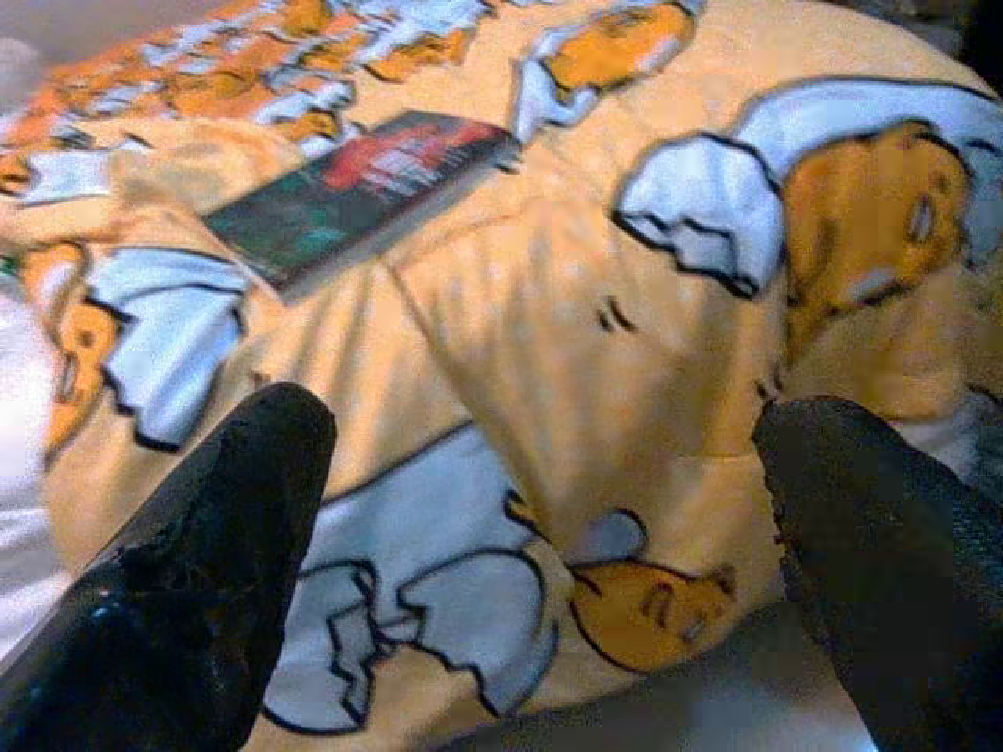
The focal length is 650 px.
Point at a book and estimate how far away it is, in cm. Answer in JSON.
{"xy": [329, 215], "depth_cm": 43.9}
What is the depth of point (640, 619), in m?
0.524
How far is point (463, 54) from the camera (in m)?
0.620
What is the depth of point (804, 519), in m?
0.088
